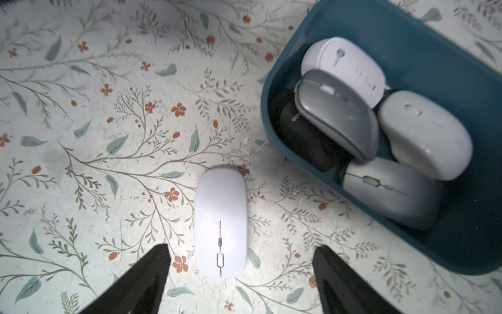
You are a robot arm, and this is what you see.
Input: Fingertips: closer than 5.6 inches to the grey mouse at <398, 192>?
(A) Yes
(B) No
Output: B
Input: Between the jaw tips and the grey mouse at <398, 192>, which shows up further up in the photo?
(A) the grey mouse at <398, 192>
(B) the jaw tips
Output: A
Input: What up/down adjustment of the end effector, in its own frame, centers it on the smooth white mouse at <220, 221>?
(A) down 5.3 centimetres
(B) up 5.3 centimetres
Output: A
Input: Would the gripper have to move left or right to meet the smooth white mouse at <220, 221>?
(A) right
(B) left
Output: B
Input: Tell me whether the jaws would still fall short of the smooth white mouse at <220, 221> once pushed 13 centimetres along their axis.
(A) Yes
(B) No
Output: B
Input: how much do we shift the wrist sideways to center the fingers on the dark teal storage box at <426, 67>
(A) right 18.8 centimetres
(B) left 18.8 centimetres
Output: A
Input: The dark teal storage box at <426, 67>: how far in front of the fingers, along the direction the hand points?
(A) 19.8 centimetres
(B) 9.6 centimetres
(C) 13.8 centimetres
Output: C
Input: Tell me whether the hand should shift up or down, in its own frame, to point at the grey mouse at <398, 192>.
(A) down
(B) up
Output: A
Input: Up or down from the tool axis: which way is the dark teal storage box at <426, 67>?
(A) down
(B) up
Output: B
